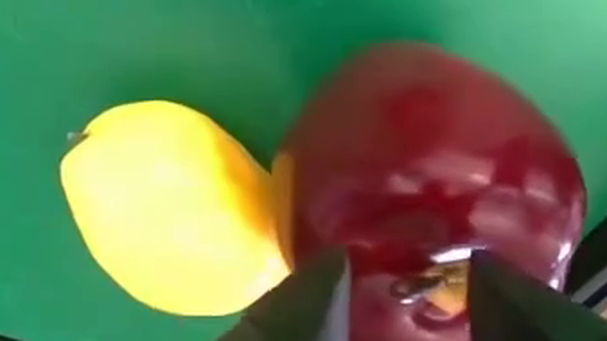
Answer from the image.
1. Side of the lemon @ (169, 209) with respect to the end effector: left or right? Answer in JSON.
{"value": "left"}
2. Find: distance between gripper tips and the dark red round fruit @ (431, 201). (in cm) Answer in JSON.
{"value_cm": 1.3}
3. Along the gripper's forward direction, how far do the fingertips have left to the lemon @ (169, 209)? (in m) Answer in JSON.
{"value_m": 0.038}
